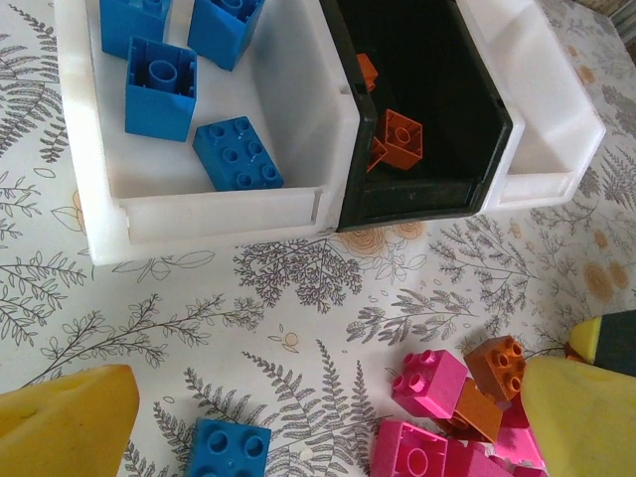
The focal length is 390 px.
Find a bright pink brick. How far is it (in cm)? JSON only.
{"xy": [427, 388], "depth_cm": 20.6}
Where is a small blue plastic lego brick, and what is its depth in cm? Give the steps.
Pixel: (237, 163)
Opposite edges: (209, 174), (263, 144)
Size in pixels = sqrt((263 - 209)^2 + (174 - 144)^2) = 62 px
True size: about 3.5 cm
Depth = focal length * true size / size in pixels = 390 * 3.5 / 62 = 22.0 cm
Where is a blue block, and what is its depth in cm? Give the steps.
Pixel: (124, 19)
Opposite edges: (101, 29), (164, 29)
Size in pixels = 164 - 101 = 63 px
True size: about 3.4 cm
Depth = focal length * true size / size in pixels = 390 * 3.4 / 63 = 21.0 cm
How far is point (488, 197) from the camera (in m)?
0.271
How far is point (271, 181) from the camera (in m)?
0.218
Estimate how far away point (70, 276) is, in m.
0.180
